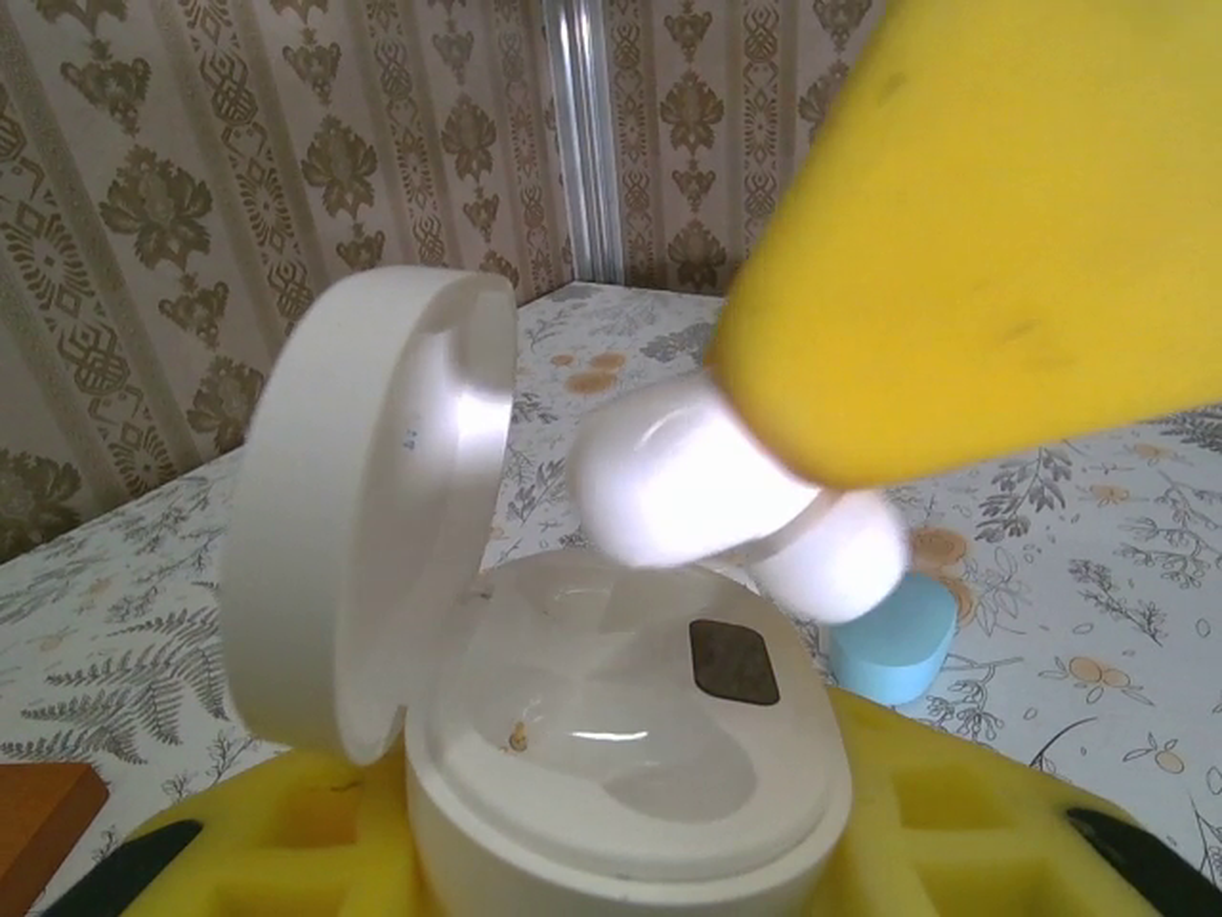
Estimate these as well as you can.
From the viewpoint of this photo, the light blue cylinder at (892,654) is 268 mm away.
